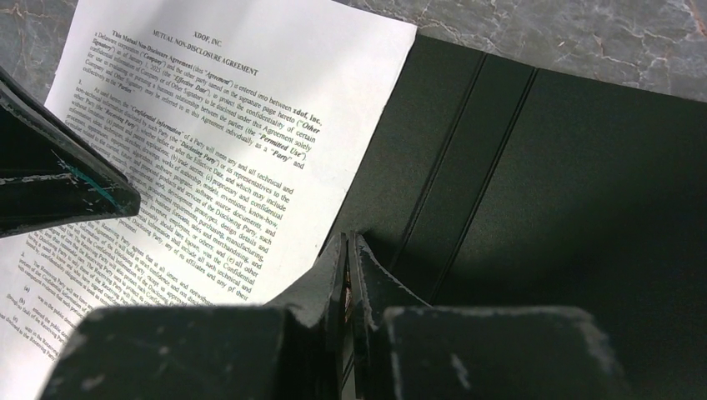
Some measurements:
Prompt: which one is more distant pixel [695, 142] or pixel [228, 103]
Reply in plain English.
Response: Between pixel [695, 142] and pixel [228, 103], the one lying at greater depth is pixel [228, 103].

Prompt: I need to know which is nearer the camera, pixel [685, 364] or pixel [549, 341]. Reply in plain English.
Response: In the comparison between pixel [685, 364] and pixel [549, 341], the closer to the camera is pixel [549, 341].

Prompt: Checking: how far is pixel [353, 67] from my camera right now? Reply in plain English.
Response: As far as I can tell, pixel [353, 67] is 156 millimeters from the camera.

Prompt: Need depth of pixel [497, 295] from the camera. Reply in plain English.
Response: In this image, the depth of pixel [497, 295] is roughly 135 millimeters.

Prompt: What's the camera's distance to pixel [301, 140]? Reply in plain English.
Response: In this image, the depth of pixel [301, 140] is roughly 163 millimeters.

